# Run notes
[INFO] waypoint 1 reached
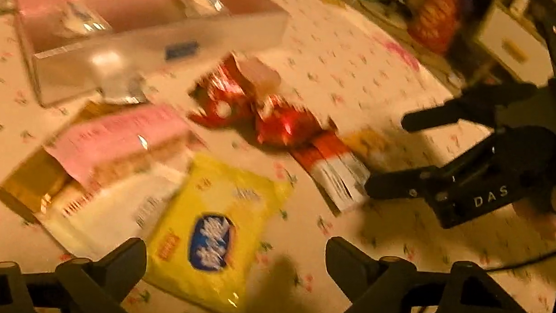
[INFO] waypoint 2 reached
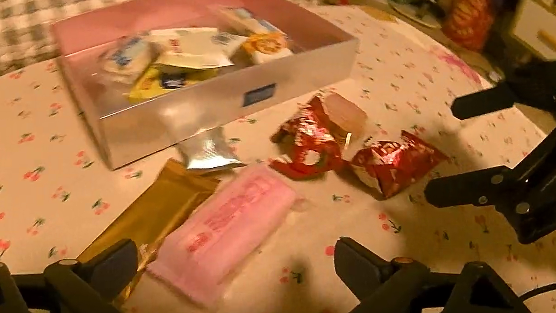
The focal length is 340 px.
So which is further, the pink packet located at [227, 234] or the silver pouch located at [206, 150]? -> silver pouch
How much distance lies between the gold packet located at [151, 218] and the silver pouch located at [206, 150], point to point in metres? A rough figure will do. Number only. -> 0.06
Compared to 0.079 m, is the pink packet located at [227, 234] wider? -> No.
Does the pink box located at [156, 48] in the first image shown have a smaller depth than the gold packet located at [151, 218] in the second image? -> No.
